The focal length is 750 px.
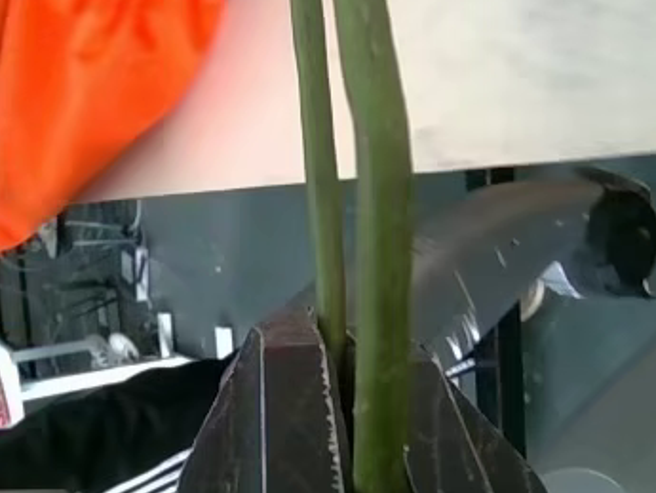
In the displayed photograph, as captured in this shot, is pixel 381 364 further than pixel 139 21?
No

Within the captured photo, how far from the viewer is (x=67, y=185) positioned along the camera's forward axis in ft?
0.959

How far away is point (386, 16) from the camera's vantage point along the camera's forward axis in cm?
6.6

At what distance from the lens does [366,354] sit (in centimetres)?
6.5

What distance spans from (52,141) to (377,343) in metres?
0.239

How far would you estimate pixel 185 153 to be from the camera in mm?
263

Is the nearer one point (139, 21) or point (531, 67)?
point (531, 67)

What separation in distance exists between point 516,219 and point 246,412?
0.499 meters

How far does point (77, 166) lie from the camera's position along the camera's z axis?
281 millimetres

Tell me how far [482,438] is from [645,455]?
0.232 m

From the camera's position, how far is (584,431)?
0.288m

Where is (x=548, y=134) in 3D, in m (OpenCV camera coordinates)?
(0.042, -0.021, 0.148)

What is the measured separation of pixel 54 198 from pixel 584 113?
0.735 ft

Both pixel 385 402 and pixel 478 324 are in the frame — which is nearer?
pixel 385 402

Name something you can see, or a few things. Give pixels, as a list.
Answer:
- wire (373,122)

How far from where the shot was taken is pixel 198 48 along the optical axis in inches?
9.21

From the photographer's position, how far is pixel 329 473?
0.200 ft

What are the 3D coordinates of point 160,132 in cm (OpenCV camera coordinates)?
(-6.2, -4.2, 27.5)
